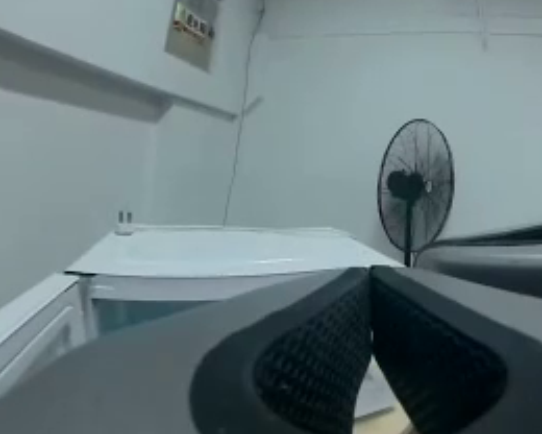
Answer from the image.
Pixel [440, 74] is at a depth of 173 centimeters.
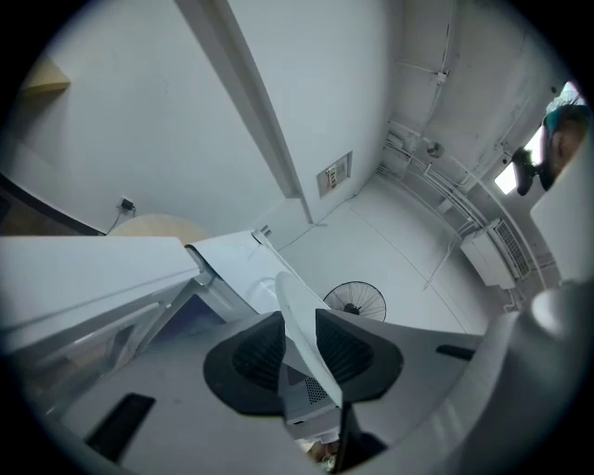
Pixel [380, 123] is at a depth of 124 centimeters.
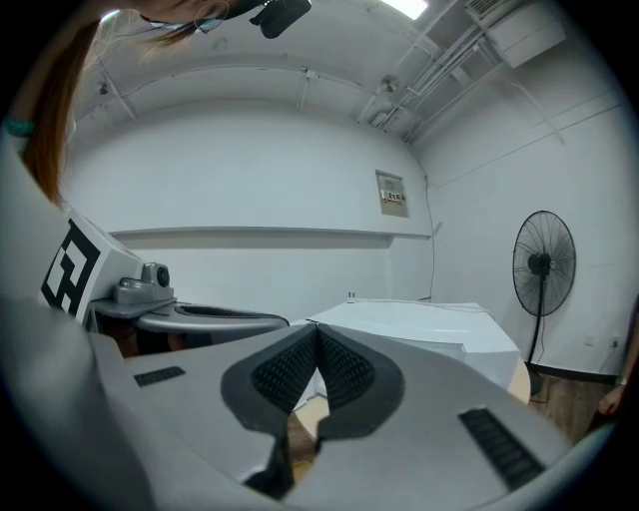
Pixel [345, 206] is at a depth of 137 centimeters.
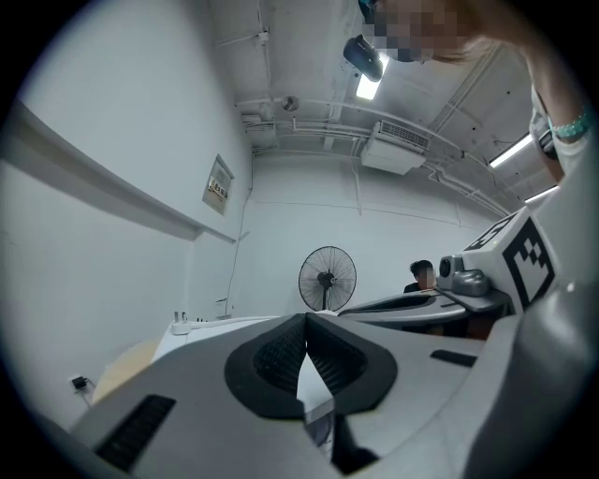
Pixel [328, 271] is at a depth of 167 centimeters.
